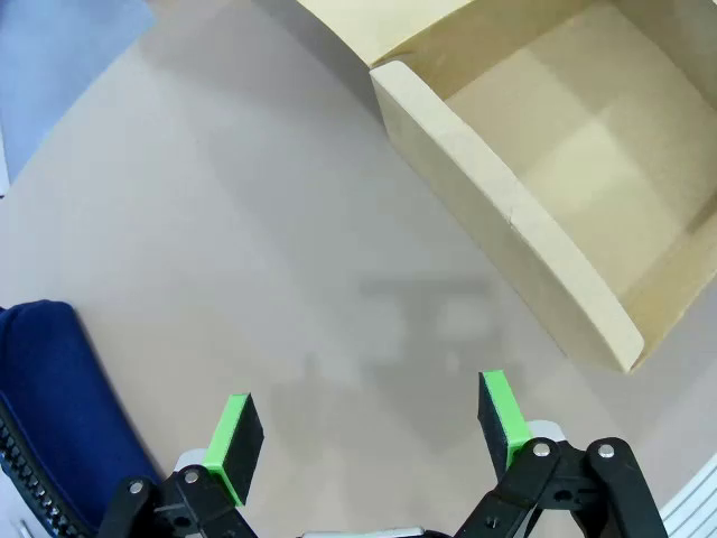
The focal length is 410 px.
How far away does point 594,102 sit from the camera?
0.795ft

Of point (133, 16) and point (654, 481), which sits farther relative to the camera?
point (133, 16)

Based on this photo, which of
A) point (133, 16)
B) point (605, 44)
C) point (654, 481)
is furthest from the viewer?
point (133, 16)

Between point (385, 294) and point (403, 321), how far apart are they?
2.0cm

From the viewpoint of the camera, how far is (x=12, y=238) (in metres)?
0.314

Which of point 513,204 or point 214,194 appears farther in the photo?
point 214,194

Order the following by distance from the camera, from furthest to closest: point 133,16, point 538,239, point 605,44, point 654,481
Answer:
1. point 133,16
2. point 605,44
3. point 654,481
4. point 538,239

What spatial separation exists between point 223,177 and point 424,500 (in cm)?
26.2

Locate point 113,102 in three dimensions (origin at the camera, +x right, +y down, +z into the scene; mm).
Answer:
(-233, -162, 307)

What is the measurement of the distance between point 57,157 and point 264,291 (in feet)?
0.912

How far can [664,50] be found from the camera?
0.231 m

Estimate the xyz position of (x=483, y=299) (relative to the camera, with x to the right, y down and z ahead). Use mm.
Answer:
(76, 15, 243)

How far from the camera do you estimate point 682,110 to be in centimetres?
23.0

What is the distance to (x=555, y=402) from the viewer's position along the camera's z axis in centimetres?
22.8

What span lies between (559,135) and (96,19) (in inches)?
19.85

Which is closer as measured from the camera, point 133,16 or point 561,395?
point 561,395

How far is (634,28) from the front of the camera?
24.1cm

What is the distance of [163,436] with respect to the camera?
0.863 feet

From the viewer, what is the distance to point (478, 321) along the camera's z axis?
0.794 ft

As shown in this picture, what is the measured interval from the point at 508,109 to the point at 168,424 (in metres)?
0.332

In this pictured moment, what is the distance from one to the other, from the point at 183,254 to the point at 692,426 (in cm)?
39.6

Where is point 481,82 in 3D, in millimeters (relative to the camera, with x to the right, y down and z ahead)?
(85, -136, 256)

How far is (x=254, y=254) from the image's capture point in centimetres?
26.7
